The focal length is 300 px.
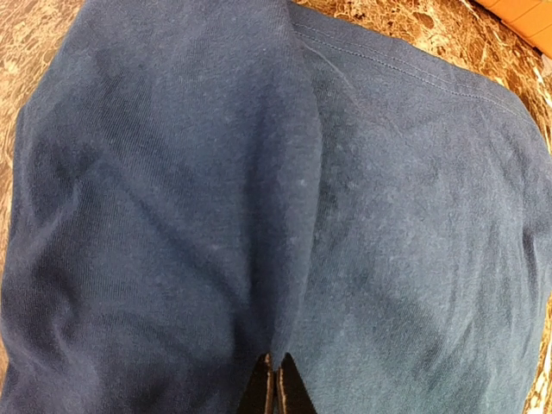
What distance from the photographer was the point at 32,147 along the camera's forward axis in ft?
0.284

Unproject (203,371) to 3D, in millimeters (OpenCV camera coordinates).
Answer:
(-21, 54, 86)

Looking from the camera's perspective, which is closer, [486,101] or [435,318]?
[435,318]

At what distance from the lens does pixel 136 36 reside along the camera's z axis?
10.7 cm

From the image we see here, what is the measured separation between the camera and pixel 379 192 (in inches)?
4.07

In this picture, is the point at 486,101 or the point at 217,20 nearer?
the point at 217,20

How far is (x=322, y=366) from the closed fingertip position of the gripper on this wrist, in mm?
16

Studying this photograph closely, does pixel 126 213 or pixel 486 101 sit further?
pixel 486 101

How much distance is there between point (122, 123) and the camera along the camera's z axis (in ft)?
0.323

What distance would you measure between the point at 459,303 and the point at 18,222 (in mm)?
173

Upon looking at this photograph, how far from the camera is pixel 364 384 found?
9.0 centimetres

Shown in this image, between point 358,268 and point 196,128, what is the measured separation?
0.243 ft

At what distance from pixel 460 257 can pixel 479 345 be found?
3.9 centimetres

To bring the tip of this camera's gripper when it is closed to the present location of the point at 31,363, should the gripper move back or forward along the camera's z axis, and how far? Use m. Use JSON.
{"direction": "back", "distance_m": 0.018}

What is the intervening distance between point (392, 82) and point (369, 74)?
0.013 metres

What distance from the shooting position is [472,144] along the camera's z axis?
12.2 cm

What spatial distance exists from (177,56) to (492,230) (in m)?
0.155

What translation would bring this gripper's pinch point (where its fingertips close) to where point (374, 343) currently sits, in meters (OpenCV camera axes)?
(0.035, -0.006, 0.001)

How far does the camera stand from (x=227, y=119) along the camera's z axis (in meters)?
0.098

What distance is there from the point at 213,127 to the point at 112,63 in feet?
0.191

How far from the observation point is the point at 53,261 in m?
0.082

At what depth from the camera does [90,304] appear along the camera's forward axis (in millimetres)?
83

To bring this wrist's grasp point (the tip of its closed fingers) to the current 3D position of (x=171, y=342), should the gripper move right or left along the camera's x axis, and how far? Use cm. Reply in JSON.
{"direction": "left", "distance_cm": 3.4}

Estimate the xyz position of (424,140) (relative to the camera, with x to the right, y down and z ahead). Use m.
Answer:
(0.071, -0.031, 0.120)

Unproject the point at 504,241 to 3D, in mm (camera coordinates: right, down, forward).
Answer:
(108, 15, 106)
